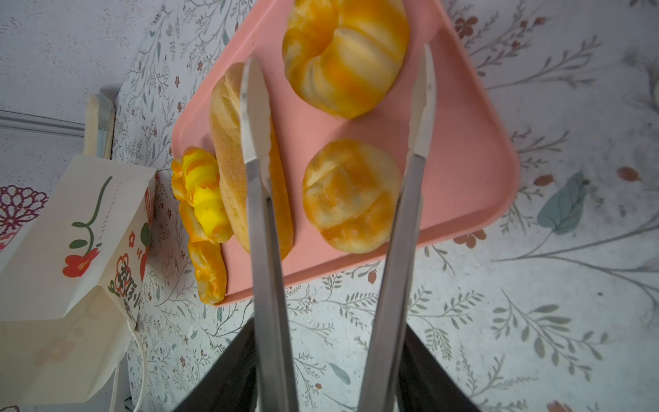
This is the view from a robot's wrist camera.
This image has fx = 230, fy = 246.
| move to the yellow bun located at <351, 183> in tool frame | Right: 1.7 cm, up: 2.9 cm, forward: 7.7 cm |
| TCP lateral offset to the round bun located at <344, 46> | Right: 1.3 cm |
| Image vertical correction to aim the fingers at the round bun located at <344, 46> | Up |
| the round bun located at <344, 46> offset from the jaw tips along pointing direction | 11.0 cm |
